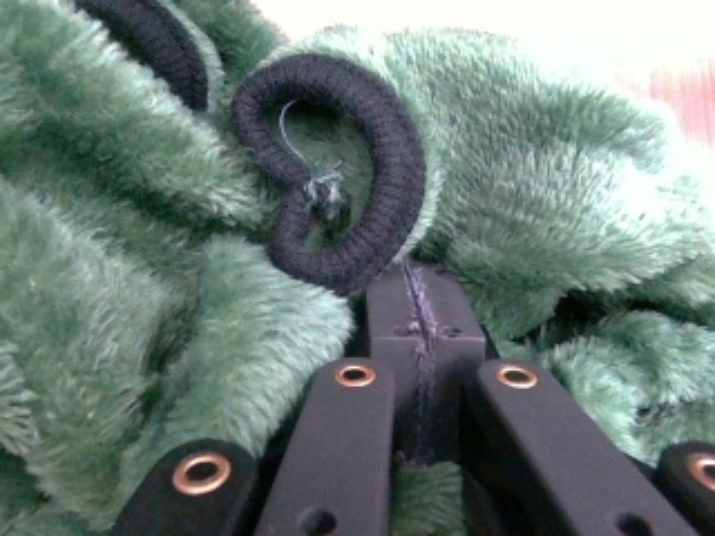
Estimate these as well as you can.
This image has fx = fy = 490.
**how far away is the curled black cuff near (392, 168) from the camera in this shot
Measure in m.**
0.087 meters

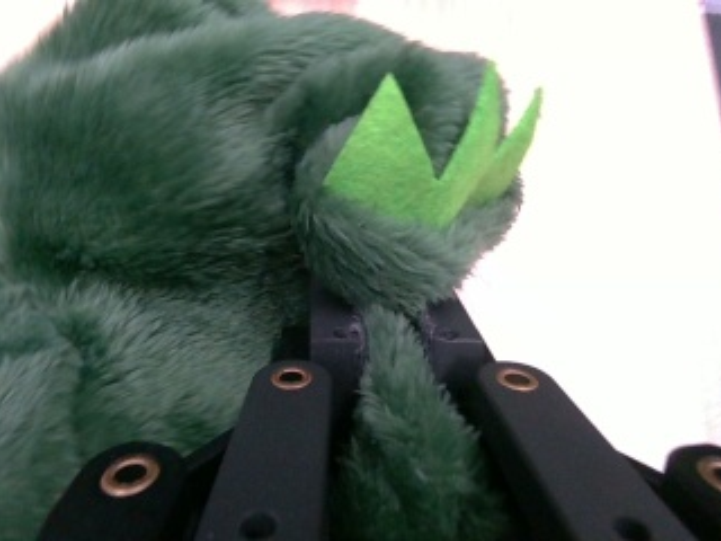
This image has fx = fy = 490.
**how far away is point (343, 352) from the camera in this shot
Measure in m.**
0.081 meters

